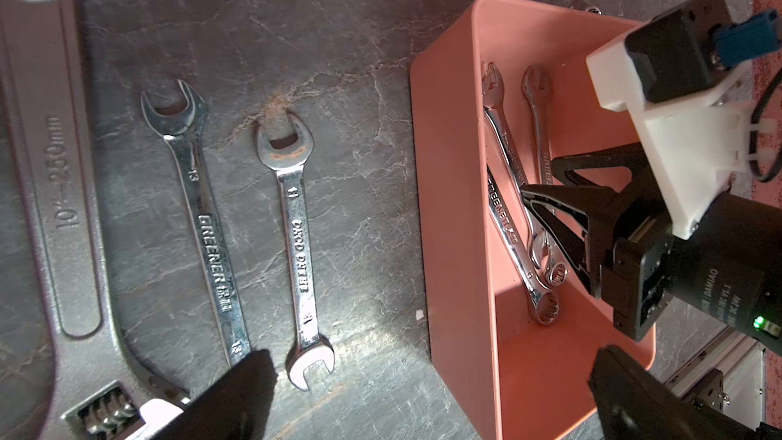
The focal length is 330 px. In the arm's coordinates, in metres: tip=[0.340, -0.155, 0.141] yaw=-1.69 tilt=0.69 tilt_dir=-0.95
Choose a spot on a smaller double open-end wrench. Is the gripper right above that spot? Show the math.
Smaller double open-end wrench: pixel (178, 129)
Going straight down, the gripper lands at: (325, 257)
Error right in the picture ≈ -0.071 m
Error up in the picture ≈ 0.070 m
Picture right, in the arm's axes = (cos(yaw), sin(yaw)) = (cos(-1.69), sin(-1.69)) = (-0.119, -0.993)
Picture up, in the arm's axes = (-sin(yaw), cos(yaw)) = (0.993, -0.119)
Move = error right × picture right + error up × picture up = -0.071 × (-0.119, -0.993) + 0.070 × (0.993, -0.119) = (0.078, 0.062) m
Goal = tip + move = (0.340, -0.155) + (0.078, 0.062) = (0.418, -0.093) m
Distance to move = √(0.078² + 0.062²) = 0.100 m
Lined up (within 0.02 m)? 0.100 ≥ 0.02, so no
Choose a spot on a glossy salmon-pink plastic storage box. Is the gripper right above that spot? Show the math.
Glossy salmon-pink plastic storage box: pixel (514, 366)
Going straight down, the gripper lands at: (325, 257)
Error right in the picture ≈ 0.137 m
Error up in the picture ≈ -0.092 m
Picture right, in the arm's axes = (cos(yaw), sin(yaw)) = (cos(-1.69), sin(-1.69)) = (-0.119, -0.993)
Picture up, in the arm's axes = (-sin(yaw), cos(yaw)) = (0.993, -0.119)
Move = error right × picture right + error up × picture up = 0.137 × (-0.119, -0.993) + (-0.092) × (0.993, -0.119) = (-0.108, -0.125) m
Goal = tip + move = (0.340, -0.155) + (-0.108, -0.125) = (0.232, -0.280) m
Distance to move = √((-0.108)² + (-0.125)²) = 0.165 m
Lined up (within 0.02 m)? 0.165 ≥ 0.02, so no
